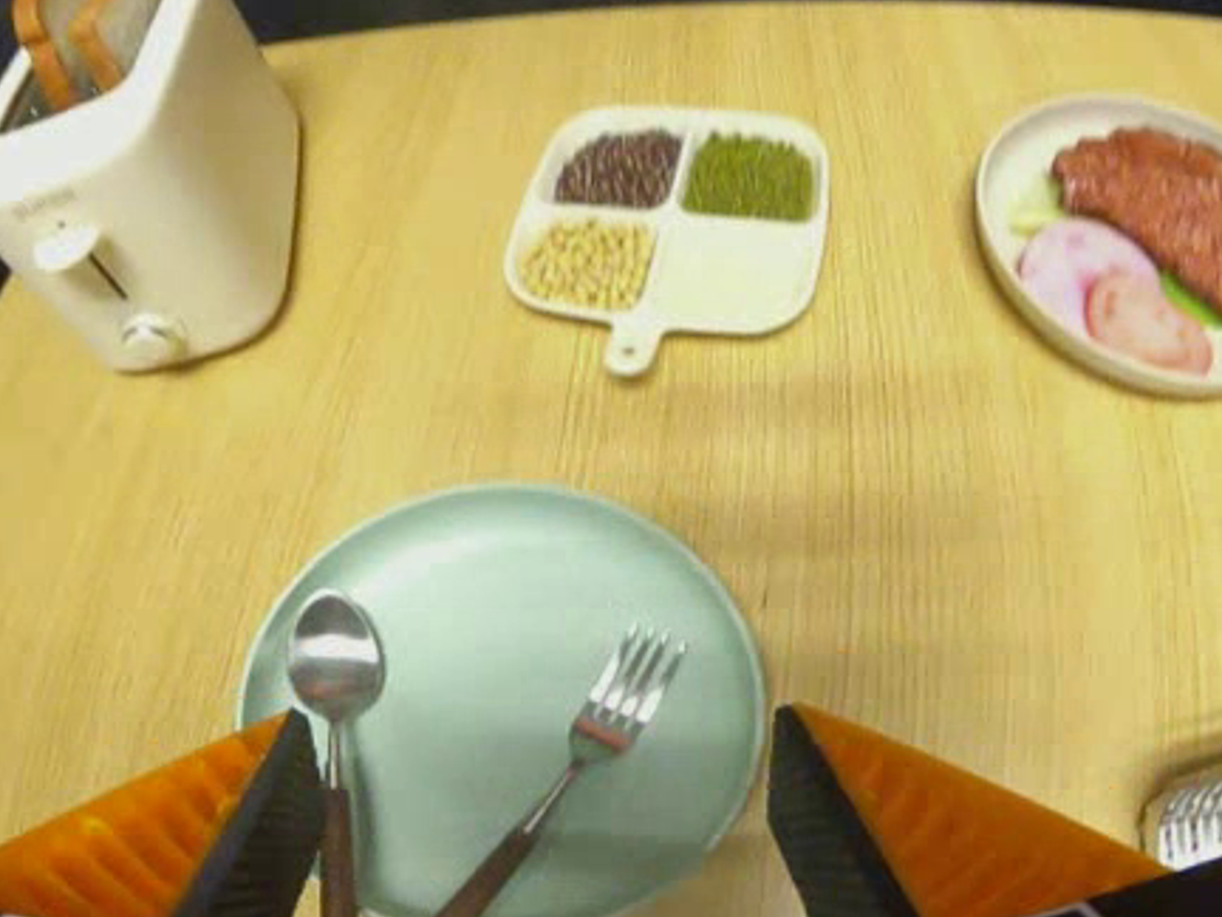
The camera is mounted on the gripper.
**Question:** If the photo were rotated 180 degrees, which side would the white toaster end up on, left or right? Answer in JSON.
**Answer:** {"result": "right"}

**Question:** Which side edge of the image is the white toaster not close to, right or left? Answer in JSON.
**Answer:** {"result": "right"}

